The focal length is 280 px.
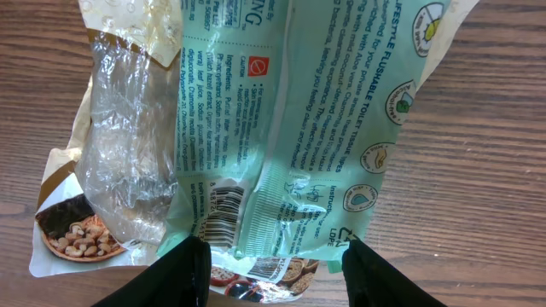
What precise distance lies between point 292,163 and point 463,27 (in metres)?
0.082

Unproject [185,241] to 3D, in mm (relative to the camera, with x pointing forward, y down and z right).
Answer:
(87, 28, -28)

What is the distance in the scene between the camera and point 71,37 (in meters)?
0.128

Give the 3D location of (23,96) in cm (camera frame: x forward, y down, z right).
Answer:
(14.9, -3.1, -13.6)

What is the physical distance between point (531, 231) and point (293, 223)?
0.125 meters

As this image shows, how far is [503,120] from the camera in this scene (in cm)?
11.1

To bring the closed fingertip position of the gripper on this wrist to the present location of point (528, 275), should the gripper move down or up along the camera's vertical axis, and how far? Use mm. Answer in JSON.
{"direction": "down", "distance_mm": 29}

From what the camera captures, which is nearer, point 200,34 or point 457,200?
point 200,34

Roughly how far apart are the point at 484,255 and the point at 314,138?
0.131 m

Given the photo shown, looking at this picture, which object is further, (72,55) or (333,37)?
(72,55)

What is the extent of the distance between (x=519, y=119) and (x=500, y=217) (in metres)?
0.050

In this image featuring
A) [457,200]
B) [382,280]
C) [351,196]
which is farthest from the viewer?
[457,200]

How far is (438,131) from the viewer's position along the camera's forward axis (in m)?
0.118

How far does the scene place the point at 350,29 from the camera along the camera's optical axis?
0.216ft

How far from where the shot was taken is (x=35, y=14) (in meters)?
0.126

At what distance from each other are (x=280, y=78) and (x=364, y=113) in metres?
0.025

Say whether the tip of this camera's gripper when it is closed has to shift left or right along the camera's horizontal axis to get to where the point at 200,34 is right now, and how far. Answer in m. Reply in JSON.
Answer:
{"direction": "left", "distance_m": 0.017}

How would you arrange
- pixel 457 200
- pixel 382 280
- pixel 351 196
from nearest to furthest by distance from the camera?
pixel 382 280 → pixel 351 196 → pixel 457 200

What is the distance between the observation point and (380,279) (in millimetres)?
66

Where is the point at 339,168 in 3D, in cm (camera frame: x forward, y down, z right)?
(8.3, 0.4, 2.0)

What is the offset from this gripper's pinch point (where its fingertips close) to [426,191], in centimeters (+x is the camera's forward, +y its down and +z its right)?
(3.7, -1.6, 7.4)

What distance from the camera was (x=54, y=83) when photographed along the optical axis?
0.464 feet

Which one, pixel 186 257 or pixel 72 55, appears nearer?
pixel 186 257

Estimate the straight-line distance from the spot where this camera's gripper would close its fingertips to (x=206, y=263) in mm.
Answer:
22

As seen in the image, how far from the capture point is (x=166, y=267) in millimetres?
70

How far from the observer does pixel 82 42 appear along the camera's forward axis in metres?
0.128

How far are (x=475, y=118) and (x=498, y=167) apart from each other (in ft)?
0.089
